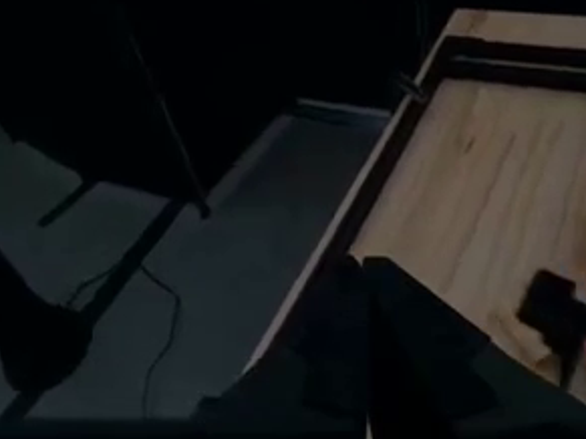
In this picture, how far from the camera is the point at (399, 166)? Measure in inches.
Approximately 34.1 inches
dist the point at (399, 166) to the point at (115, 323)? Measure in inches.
Approximately 51.6 inches
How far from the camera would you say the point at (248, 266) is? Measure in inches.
Approximately 77.5 inches
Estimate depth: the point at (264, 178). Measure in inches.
Approximately 87.4 inches
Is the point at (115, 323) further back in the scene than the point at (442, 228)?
Yes
